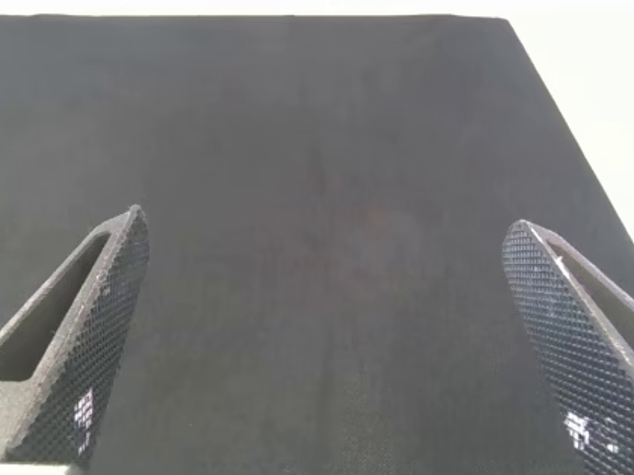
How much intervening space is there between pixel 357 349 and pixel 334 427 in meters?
0.054

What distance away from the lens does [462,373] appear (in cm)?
30.9

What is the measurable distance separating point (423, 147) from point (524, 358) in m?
0.215

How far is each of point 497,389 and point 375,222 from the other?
153 mm

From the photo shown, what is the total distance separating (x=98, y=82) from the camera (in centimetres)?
52.4

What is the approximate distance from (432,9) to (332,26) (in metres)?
0.139

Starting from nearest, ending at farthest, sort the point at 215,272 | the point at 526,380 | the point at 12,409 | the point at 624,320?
the point at 12,409 < the point at 624,320 < the point at 526,380 < the point at 215,272

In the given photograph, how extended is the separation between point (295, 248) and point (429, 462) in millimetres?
174

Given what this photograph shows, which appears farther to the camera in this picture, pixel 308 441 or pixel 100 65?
pixel 100 65

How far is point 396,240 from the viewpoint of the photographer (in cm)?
38.0

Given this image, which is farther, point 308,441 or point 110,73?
point 110,73

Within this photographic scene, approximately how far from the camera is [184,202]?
402 millimetres

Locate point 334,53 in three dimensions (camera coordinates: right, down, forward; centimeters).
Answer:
(1.9, -21.1, 57.0)

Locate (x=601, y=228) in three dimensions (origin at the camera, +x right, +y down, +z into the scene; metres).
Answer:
(0.220, -0.007, 0.391)

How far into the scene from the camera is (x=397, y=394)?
29.8 cm

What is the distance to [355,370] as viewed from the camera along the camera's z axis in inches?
12.12

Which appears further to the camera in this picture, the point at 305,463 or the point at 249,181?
the point at 249,181

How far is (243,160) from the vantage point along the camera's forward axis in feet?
1.440

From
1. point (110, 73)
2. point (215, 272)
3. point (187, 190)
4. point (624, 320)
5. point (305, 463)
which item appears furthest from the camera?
point (110, 73)

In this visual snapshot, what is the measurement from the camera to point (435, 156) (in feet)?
1.471

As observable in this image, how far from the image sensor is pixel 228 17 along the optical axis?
63.6 centimetres

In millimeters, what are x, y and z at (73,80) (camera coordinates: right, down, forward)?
(-267, -172, 526)

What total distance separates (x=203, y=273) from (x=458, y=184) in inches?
8.86
